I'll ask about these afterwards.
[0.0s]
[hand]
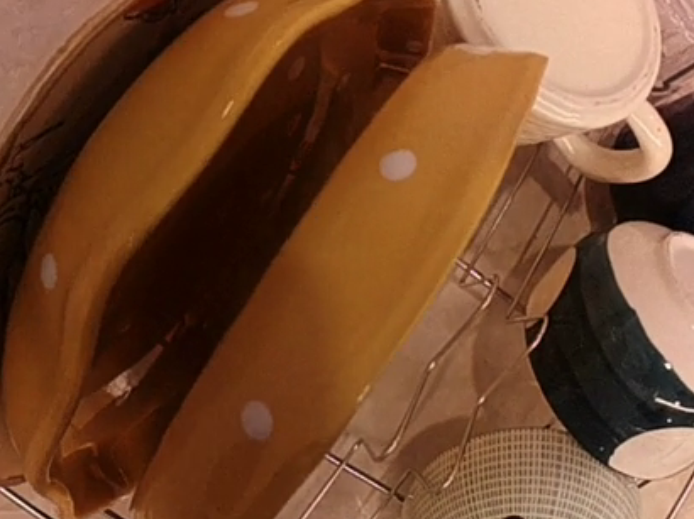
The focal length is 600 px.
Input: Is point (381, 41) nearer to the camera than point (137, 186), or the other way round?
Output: point (137, 186)
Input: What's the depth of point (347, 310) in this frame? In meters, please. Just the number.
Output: 0.093
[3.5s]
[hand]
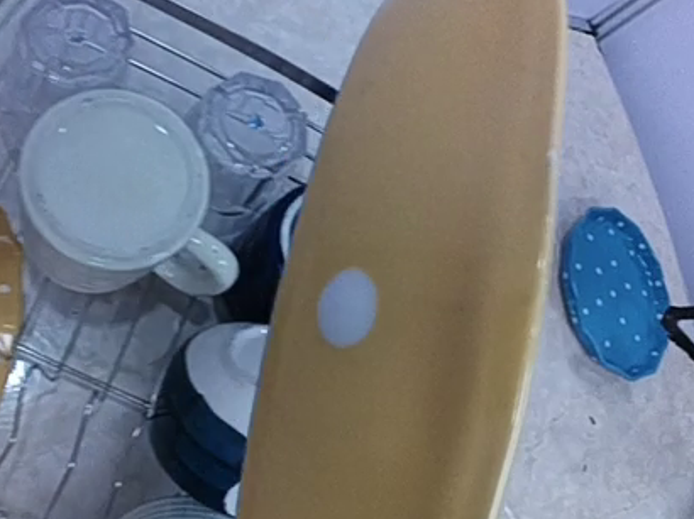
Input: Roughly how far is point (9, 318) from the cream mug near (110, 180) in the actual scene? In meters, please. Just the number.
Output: 0.100
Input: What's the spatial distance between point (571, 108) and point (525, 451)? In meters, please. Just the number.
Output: 0.434
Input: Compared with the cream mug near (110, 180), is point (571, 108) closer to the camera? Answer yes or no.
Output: no
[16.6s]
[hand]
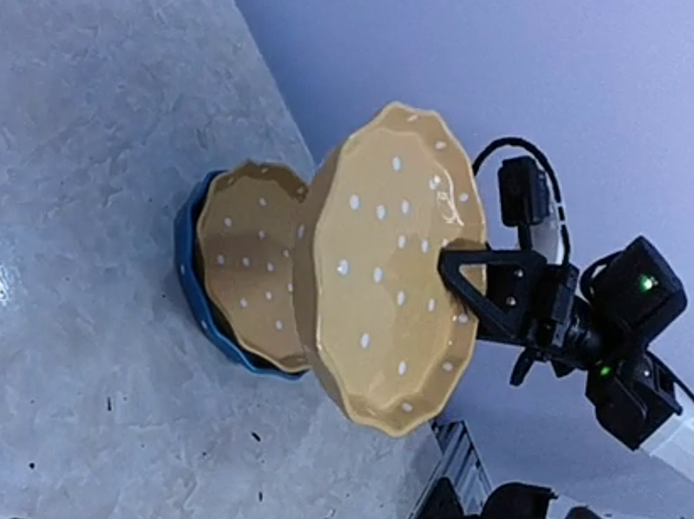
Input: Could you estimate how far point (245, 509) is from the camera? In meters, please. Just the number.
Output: 0.441
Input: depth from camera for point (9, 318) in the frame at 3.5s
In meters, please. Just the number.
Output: 0.290
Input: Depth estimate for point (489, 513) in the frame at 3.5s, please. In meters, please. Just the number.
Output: 0.048
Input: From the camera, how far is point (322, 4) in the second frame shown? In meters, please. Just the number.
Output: 0.545
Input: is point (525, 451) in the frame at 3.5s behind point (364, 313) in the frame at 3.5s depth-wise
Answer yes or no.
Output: yes
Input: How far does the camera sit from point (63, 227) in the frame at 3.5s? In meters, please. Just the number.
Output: 0.259
